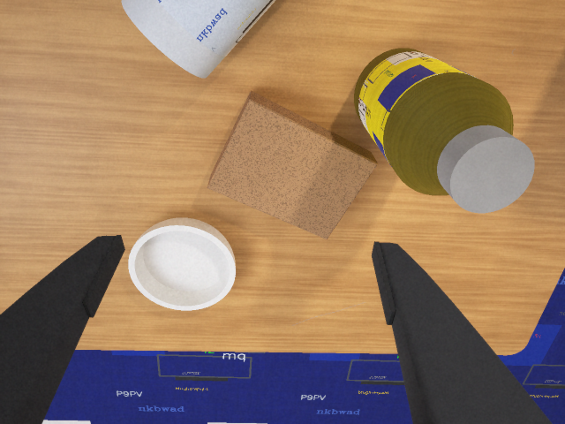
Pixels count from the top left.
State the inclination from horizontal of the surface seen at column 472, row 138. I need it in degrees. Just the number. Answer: 90
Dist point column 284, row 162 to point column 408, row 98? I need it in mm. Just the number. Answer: 93
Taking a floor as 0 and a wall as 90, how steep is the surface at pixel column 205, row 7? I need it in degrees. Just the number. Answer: 11
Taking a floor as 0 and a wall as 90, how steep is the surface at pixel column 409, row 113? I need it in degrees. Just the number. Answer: 61
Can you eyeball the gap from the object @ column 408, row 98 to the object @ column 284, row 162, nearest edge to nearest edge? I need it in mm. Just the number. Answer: 12
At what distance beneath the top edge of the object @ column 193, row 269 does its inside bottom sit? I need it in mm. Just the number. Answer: 14
